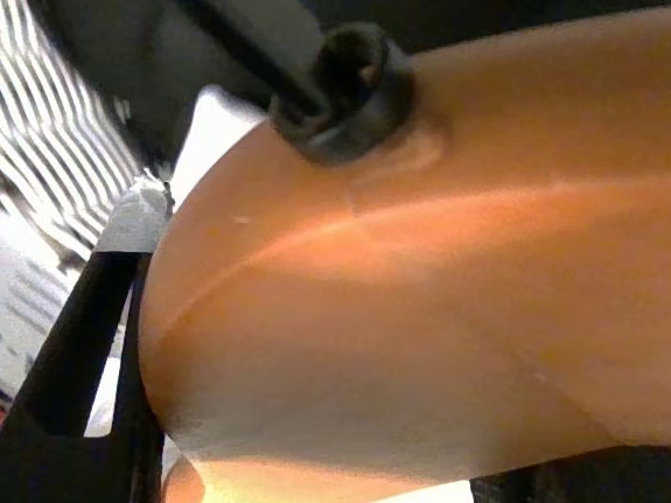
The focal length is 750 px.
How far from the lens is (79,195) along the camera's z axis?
32.3 cm

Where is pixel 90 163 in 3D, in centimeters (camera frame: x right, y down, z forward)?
(-11.3, -4.1, 33.6)

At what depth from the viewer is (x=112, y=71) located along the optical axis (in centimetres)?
32.2

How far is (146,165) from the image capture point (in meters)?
0.350

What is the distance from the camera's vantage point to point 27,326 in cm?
38.6

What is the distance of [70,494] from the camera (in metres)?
0.075

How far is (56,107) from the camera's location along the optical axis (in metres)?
0.334

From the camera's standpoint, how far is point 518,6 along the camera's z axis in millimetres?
276

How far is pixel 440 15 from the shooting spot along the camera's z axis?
10.86 inches

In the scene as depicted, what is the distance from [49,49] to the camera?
33.6 centimetres

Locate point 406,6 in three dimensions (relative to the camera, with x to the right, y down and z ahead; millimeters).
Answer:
(25, -89, 275)
